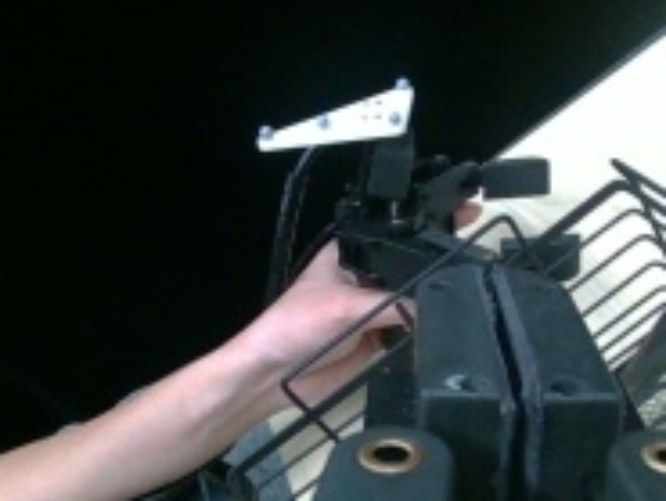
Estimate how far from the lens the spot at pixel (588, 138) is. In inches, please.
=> 21.0 inches
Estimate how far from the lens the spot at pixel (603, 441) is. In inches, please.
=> 2.9 inches
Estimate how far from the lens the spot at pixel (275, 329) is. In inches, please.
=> 16.7 inches
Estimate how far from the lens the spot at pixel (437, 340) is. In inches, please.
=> 3.5 inches
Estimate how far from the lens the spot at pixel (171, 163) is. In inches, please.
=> 45.6 inches
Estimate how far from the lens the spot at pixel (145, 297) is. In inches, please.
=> 50.4 inches
